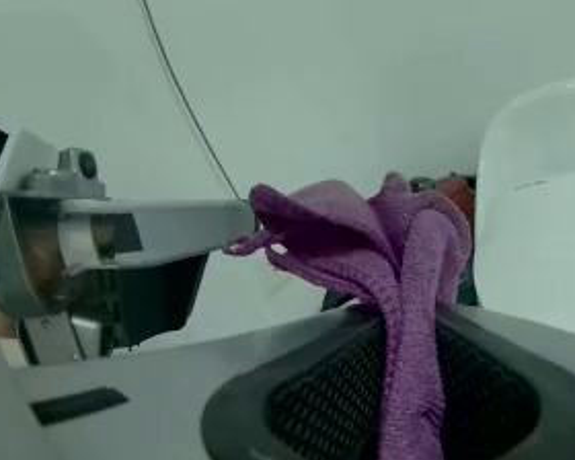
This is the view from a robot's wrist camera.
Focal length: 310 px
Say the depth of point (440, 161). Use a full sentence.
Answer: Relative to the camera, point (440, 161) sits at a depth of 949mm.
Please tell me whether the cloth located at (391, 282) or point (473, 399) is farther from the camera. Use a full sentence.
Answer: In this photo, of the cloth located at (391, 282) and point (473, 399), the more distant one is the cloth located at (391, 282).
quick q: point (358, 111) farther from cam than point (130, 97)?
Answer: yes
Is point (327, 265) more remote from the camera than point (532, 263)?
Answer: no
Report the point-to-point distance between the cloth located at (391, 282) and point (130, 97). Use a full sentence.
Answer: The cloth located at (391, 282) and point (130, 97) sit about 635mm from each other.
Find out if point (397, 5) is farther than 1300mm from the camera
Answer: no
